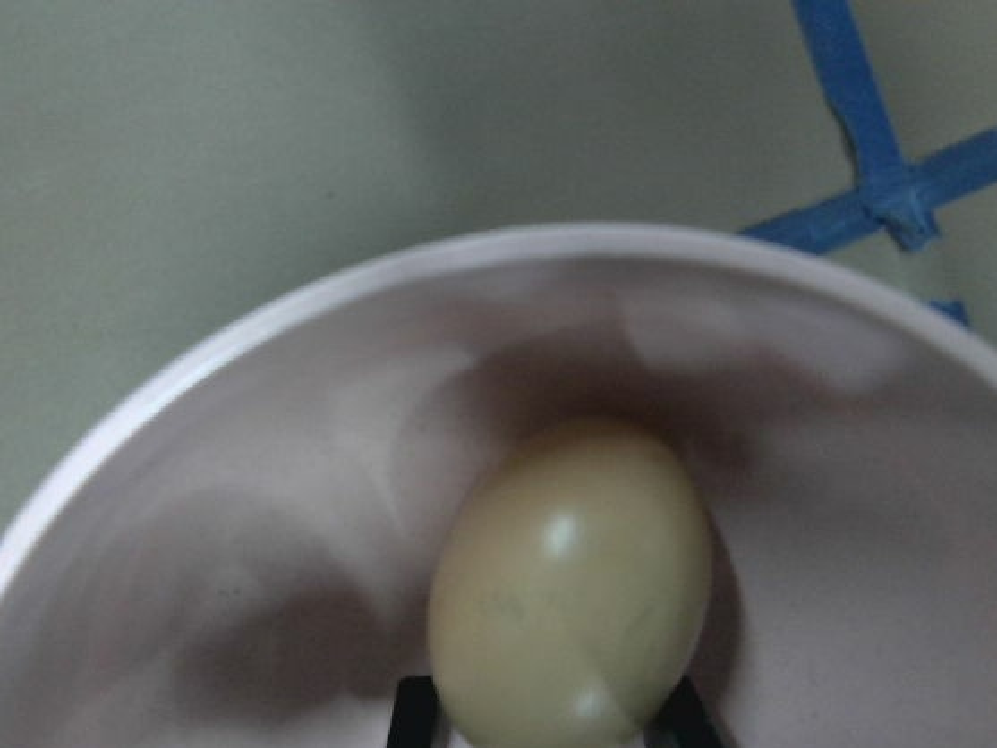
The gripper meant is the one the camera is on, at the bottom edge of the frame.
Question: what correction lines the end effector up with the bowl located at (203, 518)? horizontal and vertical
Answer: 56 mm left, then 46 mm up.

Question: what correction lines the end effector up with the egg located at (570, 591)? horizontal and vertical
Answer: 3 mm right, then 34 mm up.

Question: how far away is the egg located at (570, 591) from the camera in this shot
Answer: 136 mm.

